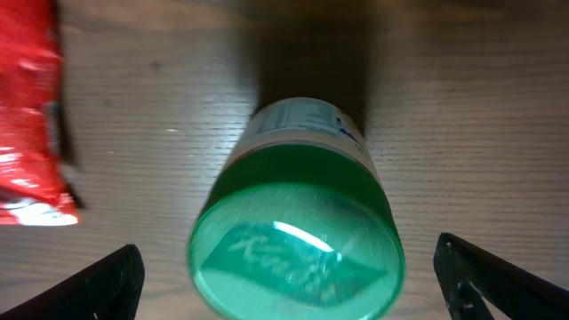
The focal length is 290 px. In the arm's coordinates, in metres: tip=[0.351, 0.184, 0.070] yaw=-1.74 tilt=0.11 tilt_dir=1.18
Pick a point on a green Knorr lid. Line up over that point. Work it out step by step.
Green Knorr lid: at (295, 250)
Spot straight below the gripper: (281, 264)
Error right in the picture ≈ 0.006 m
Error up in the picture ≈ 0.014 m
Picture right, in the arm's axes = (cos(yaw), sin(yaw)) = (cos(-1.74), sin(-1.74)) = (-0.168, -0.986)
Picture up, in the arm's axes = (-sin(yaw), cos(yaw)) = (0.986, -0.168)
Move = error right × picture right + error up × picture up = 0.006 × (-0.168, -0.986) + 0.014 × (0.986, -0.168) = (0.013, -0.008) m
Target = tip + move = (0.351, 0.184) + (0.013, -0.008) = (0.364, 0.176) m
Length of the move = √(0.013² + (-0.008)²) = 0.015 m
Lined up before the move (within 0.02 m)? 0.015 < 0.02, so yes
